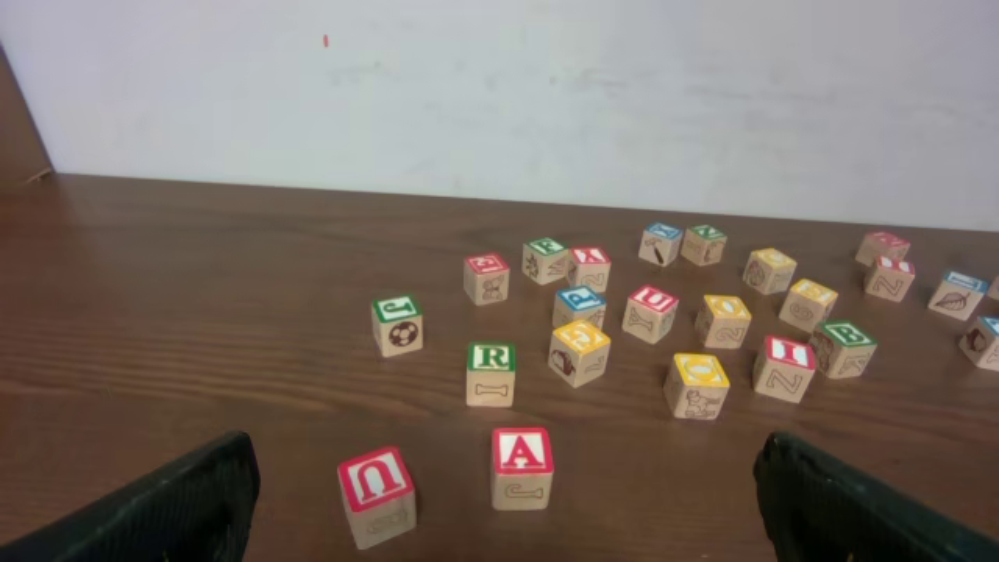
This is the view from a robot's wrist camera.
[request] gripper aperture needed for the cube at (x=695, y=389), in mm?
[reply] Looks like 40 millimetres.
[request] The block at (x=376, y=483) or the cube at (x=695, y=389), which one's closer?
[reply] The block is nearer the lens.
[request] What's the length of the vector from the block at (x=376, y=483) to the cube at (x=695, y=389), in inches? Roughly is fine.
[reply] 8 inches or so.
